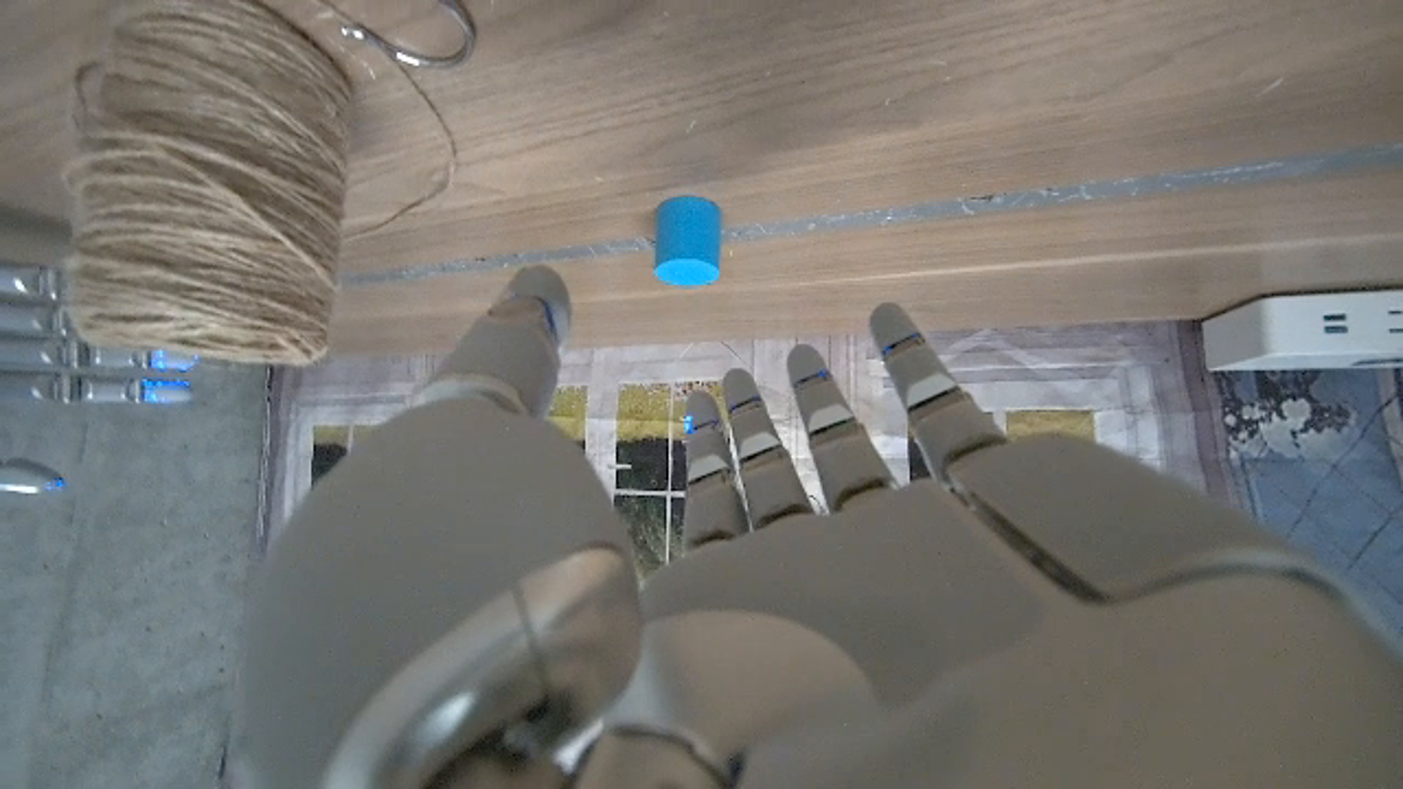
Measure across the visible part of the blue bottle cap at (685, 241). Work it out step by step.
Physical size ~ 3.9 cm
Edges: (654, 241), (720, 241)
Size in pixels = 720 - 654 = 66 px
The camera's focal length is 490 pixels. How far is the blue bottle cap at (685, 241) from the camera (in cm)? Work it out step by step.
Distance from the camera = focal length * physical size / size in pixels = 490 * 3.9 / 66 = 29.0 cm
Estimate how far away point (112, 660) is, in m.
0.695
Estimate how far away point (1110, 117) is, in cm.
20.7
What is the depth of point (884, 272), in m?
0.373
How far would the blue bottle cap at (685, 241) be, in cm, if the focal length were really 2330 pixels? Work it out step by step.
Distance from the camera = focal length * physical size / size in pixels = 2330 * 3.9 / 66 = 137.7 cm
